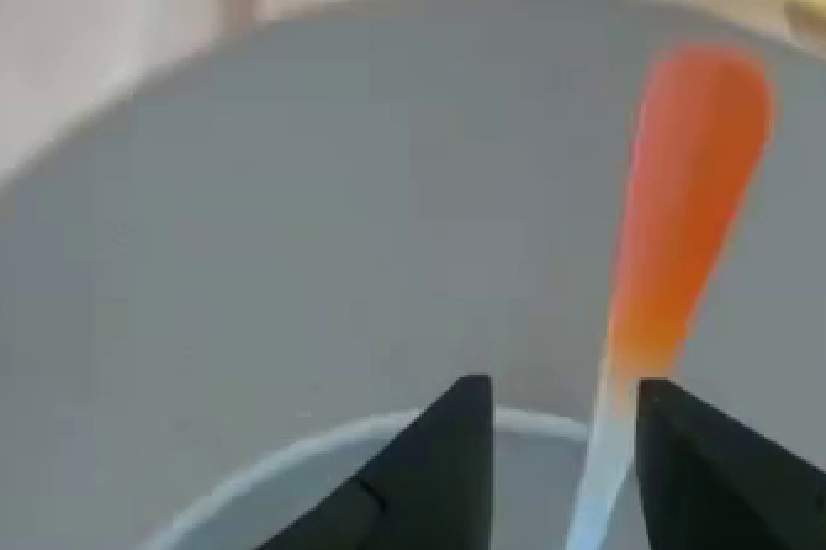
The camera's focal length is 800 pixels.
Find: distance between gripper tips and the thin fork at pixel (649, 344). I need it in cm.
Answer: 10.9 centimetres
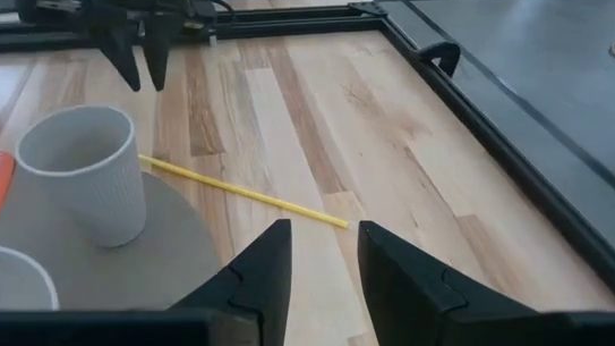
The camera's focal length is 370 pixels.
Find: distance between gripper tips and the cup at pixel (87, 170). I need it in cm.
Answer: 21.1 centimetres
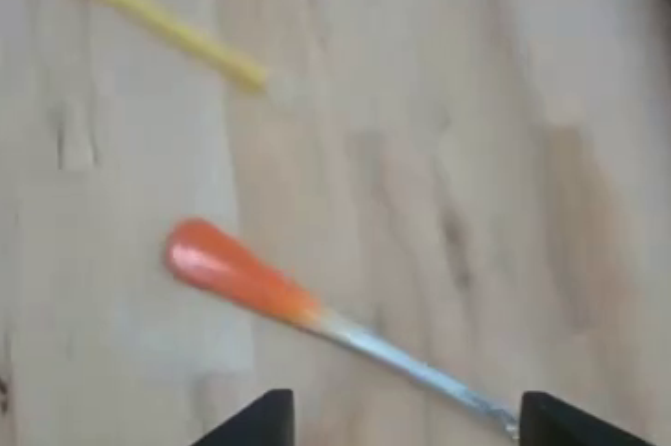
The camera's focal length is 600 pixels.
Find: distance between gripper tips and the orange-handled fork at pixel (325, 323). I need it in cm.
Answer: 9.4 centimetres
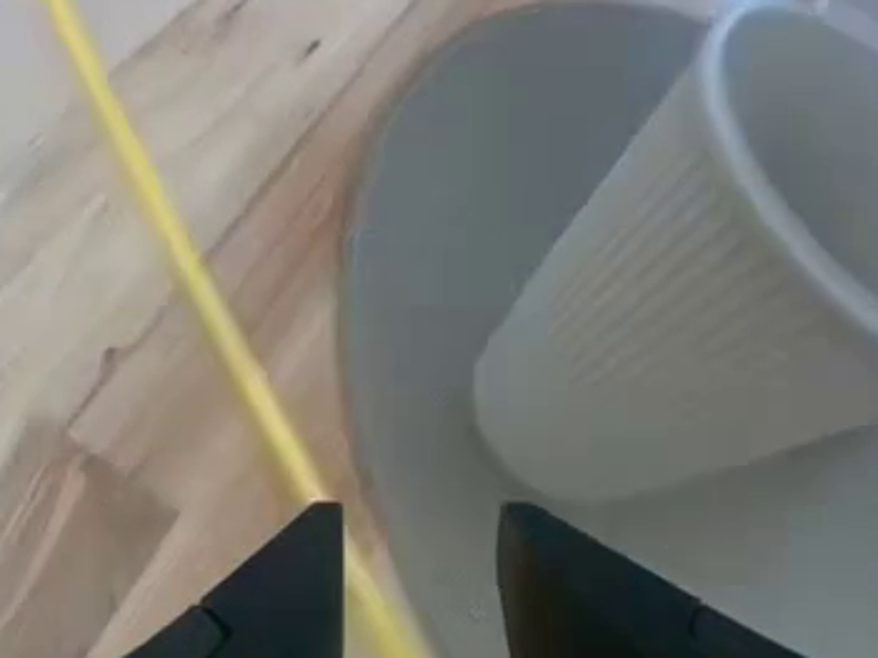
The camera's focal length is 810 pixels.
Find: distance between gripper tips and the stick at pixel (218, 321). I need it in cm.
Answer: 11.8 centimetres
